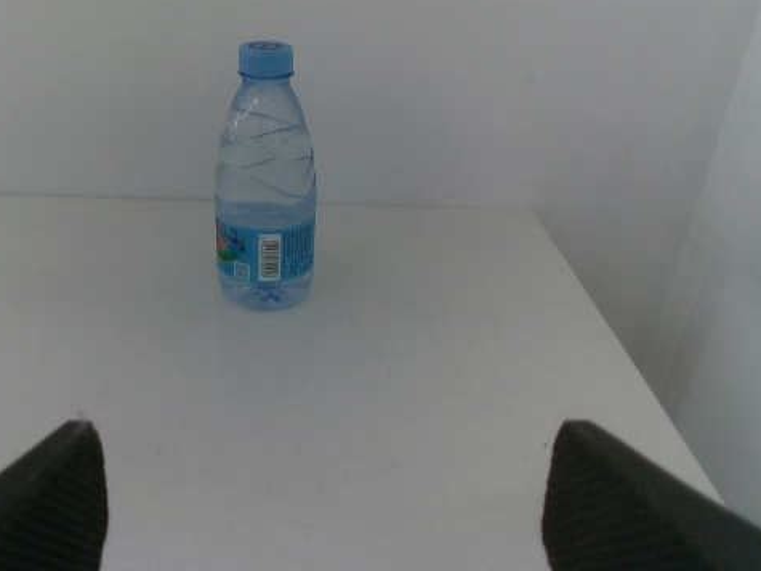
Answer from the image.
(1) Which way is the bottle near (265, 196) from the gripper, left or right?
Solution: It's left for the bottle near (265, 196).
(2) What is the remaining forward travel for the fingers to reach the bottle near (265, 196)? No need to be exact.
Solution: Close to 0.33 metres.
